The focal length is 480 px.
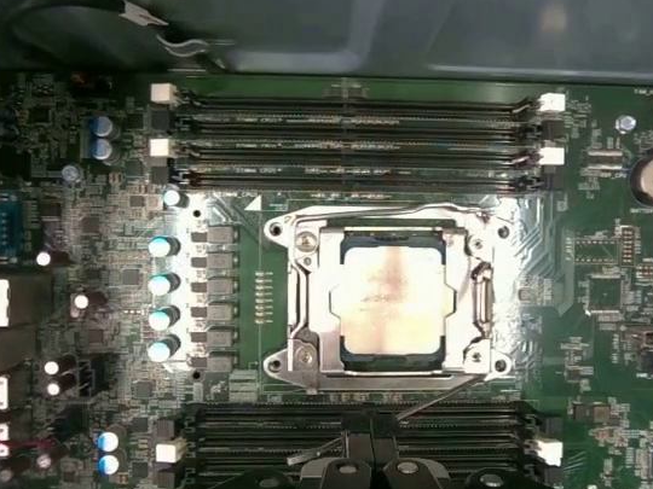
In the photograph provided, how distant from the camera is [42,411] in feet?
0.648

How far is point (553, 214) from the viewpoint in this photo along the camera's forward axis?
201 mm

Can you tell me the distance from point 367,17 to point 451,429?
163mm

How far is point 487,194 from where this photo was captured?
0.200m

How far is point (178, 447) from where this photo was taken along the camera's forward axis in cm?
18.3

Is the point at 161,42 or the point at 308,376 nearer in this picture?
the point at 161,42

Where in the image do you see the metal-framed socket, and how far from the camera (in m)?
(299, 360), 0.193 m

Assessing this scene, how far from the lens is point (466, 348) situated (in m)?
0.195

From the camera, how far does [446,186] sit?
19.9 cm

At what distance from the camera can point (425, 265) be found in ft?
0.631

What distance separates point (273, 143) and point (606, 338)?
166 millimetres

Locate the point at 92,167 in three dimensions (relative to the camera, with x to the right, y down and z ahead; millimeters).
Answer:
(-96, -32, 198)

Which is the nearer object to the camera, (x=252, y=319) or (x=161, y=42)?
(x=161, y=42)

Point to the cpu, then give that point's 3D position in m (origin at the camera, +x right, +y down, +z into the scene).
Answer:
[388,301], at (0.025, 0.023, 0.192)

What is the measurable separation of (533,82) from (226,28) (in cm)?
12.7

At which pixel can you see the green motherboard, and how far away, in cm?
[631, 342], 20.2 cm

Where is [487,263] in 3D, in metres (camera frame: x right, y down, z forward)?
(0.067, 0.008, 0.195)

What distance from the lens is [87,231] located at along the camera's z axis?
0.198 m

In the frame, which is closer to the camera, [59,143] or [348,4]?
[348,4]

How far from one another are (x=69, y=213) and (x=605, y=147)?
0.227m
